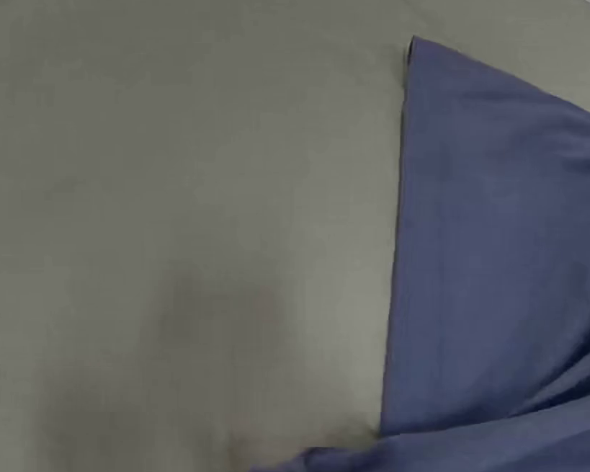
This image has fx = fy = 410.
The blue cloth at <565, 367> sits sixteen centimetres from the camera.
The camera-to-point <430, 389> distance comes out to fifteen centimetres.
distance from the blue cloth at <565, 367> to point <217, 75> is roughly twenty-five centimetres
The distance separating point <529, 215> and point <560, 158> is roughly six centimetres.
